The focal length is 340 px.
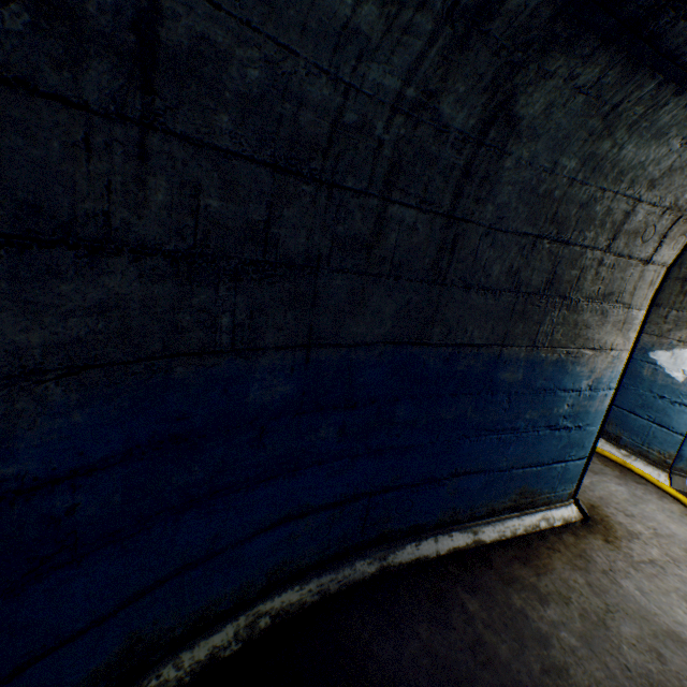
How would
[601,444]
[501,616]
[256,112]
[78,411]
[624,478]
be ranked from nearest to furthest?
[78,411] → [256,112] → [501,616] → [624,478] → [601,444]

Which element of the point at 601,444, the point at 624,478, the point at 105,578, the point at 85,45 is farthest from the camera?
the point at 601,444

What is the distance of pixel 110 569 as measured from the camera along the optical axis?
48.4 inches

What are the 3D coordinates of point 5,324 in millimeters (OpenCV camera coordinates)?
(-819, -46, 833)

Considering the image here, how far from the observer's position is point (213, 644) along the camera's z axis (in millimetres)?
1677

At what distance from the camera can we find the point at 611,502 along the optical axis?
11.3 feet

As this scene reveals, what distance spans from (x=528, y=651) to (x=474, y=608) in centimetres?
32

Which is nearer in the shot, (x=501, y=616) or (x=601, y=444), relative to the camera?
(x=501, y=616)

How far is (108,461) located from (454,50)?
6.05 ft

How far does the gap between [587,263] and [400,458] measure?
1.74 m

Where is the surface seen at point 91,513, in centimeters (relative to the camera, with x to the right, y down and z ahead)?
(-82, 56, 112)

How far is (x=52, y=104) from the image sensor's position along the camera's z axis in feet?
2.54

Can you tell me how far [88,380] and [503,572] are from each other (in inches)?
112

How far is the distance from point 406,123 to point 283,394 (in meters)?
1.23

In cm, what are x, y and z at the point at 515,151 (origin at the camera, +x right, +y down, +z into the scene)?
(82, -92, 164)

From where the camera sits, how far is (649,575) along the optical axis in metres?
2.63

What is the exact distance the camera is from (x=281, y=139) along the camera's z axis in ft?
3.80

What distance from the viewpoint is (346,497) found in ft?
6.59

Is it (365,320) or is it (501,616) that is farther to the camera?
(501,616)

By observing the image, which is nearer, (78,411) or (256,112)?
(78,411)

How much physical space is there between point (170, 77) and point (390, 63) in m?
0.74

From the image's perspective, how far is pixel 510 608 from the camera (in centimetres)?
221

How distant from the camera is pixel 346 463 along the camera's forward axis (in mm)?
1918
